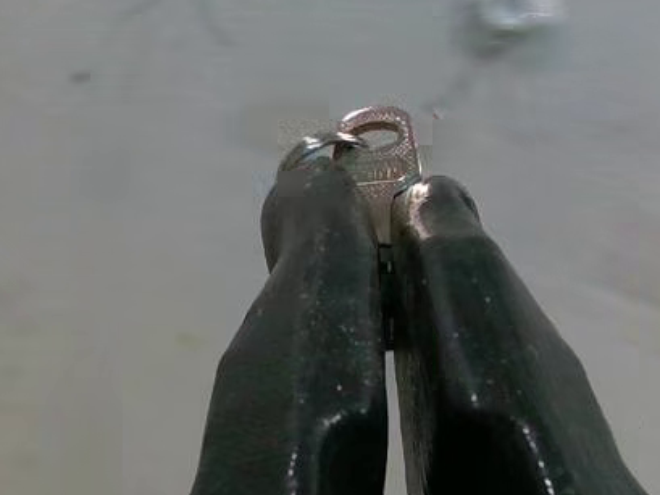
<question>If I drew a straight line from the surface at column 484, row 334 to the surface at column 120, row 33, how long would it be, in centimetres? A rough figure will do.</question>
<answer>About 50 cm.</answer>
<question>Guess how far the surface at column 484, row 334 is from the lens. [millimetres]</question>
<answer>That's 64 mm.</answer>
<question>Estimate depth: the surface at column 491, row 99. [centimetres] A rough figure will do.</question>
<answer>The depth is 41 cm.</answer>
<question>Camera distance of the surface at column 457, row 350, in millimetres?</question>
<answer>63 mm, roughly.</answer>
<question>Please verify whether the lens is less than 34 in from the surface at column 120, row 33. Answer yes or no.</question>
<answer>yes</answer>
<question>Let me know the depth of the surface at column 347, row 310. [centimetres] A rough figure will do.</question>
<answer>Close to 7 cm.</answer>
